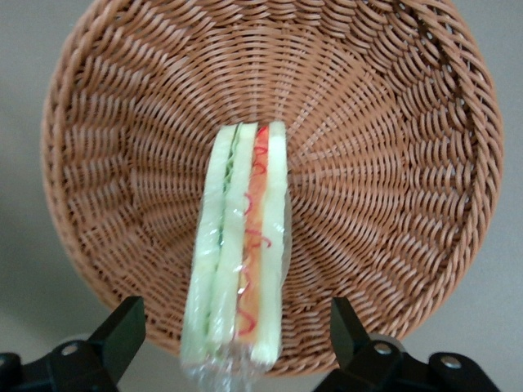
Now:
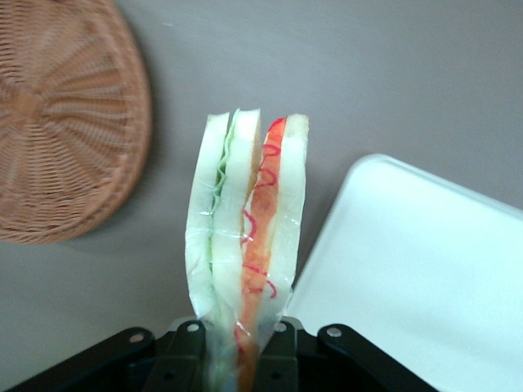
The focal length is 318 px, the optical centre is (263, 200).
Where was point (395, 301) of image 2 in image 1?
out of view
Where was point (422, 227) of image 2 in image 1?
out of view
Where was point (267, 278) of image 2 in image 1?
moved
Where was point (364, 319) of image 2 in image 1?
out of view
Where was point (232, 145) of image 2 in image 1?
moved
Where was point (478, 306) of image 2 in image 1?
out of view
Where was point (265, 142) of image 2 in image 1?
moved
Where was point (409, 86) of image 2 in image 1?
out of view
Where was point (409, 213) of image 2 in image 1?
out of view
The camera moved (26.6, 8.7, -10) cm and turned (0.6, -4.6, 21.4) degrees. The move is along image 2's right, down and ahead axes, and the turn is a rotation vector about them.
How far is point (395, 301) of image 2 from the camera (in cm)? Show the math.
Same point in image 1: out of view, so can't triangulate
Estimated depth ≈ 40.4 cm
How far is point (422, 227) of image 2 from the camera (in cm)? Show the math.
Same point in image 1: out of view, so can't triangulate
Estimated depth ≈ 37.8 cm
